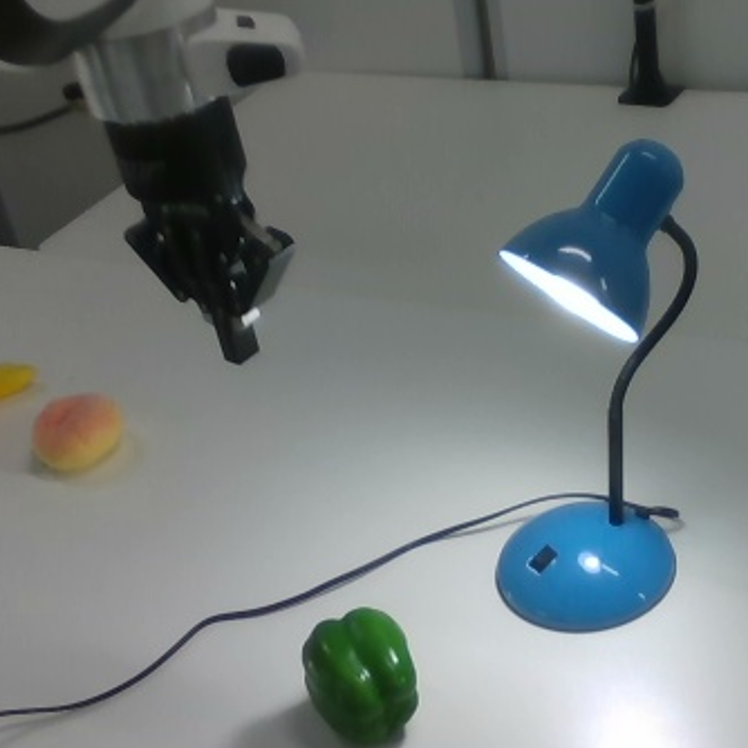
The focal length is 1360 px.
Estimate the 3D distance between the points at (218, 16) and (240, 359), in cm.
22.3
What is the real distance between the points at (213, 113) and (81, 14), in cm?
12.6
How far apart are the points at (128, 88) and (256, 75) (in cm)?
7.2
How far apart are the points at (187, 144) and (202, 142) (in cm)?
1.0
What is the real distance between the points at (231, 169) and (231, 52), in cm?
7.4
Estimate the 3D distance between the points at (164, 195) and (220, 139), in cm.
4.7
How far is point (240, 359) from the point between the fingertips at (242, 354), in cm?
1.1
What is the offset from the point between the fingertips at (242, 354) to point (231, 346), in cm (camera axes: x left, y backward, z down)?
0.4, 1.8, -0.6
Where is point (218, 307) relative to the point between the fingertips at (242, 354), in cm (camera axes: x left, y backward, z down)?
1.0, 3.4, -3.0
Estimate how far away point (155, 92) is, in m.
0.77
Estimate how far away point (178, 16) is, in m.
0.76
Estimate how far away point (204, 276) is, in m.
0.85
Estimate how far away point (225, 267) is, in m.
0.86
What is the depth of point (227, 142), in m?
0.81
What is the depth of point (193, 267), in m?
0.86
